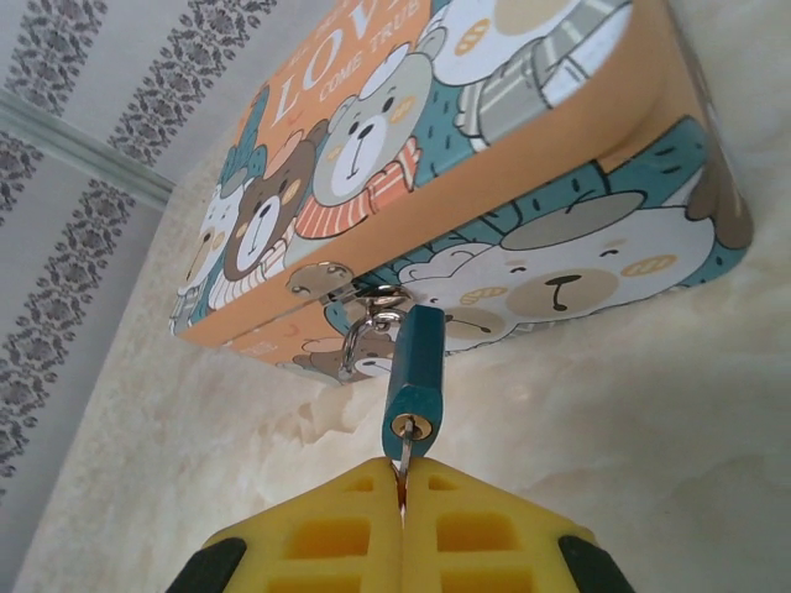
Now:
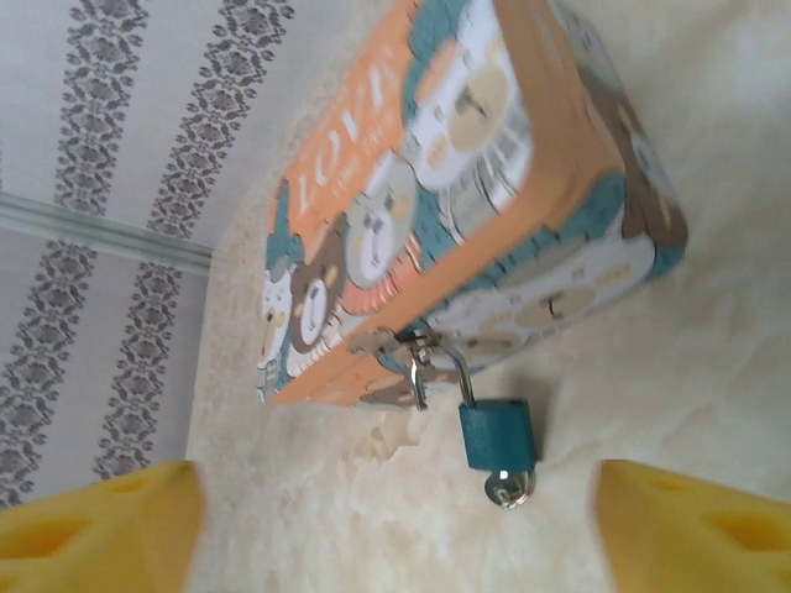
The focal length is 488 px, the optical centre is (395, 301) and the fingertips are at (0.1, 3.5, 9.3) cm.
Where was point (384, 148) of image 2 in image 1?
[398, 42]
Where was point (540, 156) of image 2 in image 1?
[637, 33]
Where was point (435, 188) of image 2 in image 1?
[460, 83]
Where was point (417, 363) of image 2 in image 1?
[371, 327]
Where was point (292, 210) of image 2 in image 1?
[265, 119]
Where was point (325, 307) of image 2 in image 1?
[274, 228]
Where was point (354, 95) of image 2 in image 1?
out of view
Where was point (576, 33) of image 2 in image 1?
out of view
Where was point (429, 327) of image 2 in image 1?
[398, 282]
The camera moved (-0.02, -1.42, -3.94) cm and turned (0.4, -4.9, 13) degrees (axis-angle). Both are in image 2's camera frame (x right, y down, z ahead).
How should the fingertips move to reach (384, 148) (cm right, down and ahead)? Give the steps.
In image 1: (398, 42)
Lens distortion: small
Corrected for the turn = (398, 42) rotated by (-0.4, 4.9, -13) degrees = (382, 48)
Disparity in y = 48 − 148 = -100 px
Pixels from centre = 48 − 301 = -253 px
Depth = (focal length × move down − pixels from centre × move ahead) / disparity = (488 × (-1.42) − (-253) × (-3.94)) / (-100) = (-692.96 − 996.82) / (-100) = -1689.78 / (-100) = 16.9 cm
Right of the camera = (x − centre x) × depth / focal length = (384 − 395) × 16.9 / 488 = -0.4 cm
Down from the camera = (y − centre y) × depth / focal length = (148 − 301) × 16.9 / 488 = -5.3 cm
Offset = (right, down, depth) − fingertips = (-0.4, -5.3, 16.9) − (0.1, 3.5, 9.3) = (-0.5, -8.8, 7.6) cm
Between the fingers? no
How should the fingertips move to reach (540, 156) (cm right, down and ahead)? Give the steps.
In image 1: (637, 33)
Lens distortion: small
Corrected for the turn = (637, 33) rotated by (-0.4, 4.9, -13) degrees = (620, -28)
Disparity in y = -28 − 156 = -184 px
Pixels from centre = -28 − 301 = -329 px
Depth = (focal length × move down − pixels from centre × move ahead) / disparity = (488 × (-1.42) − (-329) × (-3.94)) / (-184) = (-692.96 − 1296.26) / (-184) = -1989.22 / (-184) = 10.8 cm
Right of the camera = (x − centre x) × depth / focal length = (540 − 395) × 10.8 / 488 = 3.2 cm
Down from the camera = (y − centre y) × depth / focal length = (156 − 301) × 10.8 / 488 = -3.2 cm
Offset = (right, down, depth) − fingertips = (3.2, -3.2, 10.8) − (0.1, 3.5, 9.3) = (3.1, -6.7, 1.5) cm
Between the fingers? no
